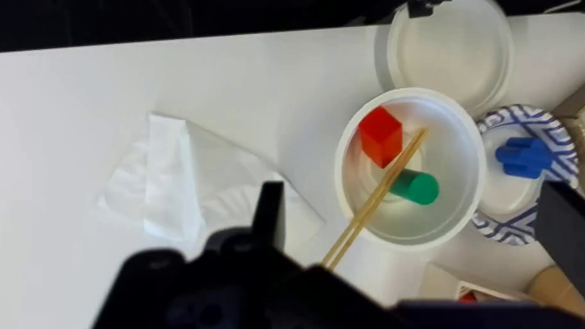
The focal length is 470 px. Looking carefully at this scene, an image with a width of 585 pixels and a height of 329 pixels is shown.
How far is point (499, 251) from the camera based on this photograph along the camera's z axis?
1.794 ft

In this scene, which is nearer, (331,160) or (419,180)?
(419,180)

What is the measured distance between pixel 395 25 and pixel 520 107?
0.163m

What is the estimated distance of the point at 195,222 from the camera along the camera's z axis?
46.0 cm

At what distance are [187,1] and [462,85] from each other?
2.585 feet

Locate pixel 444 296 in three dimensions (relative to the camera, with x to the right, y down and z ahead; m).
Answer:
(0.158, 0.137, 0.481)

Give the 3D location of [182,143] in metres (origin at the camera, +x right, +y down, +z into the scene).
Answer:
(-0.103, -0.020, 0.451)

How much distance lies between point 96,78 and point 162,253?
14.36 inches

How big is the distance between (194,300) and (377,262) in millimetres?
420

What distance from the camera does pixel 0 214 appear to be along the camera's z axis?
42.7cm

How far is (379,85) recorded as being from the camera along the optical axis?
0.492 meters

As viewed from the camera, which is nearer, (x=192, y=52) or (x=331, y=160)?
(x=192, y=52)

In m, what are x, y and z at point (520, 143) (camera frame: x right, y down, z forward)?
(0.256, -0.024, 0.511)

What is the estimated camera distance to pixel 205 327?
0.118 metres

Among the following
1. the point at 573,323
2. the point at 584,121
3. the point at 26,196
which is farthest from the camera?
the point at 584,121

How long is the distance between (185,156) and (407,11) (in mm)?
271

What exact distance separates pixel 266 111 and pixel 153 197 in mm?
134

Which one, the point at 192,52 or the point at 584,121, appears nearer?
the point at 192,52

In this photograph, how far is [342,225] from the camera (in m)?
0.492

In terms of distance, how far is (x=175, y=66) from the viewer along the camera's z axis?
444mm

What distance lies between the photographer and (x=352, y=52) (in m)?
0.480

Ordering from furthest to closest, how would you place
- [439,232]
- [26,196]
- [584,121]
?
1. [584,121]
2. [439,232]
3. [26,196]

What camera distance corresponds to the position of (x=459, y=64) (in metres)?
0.513
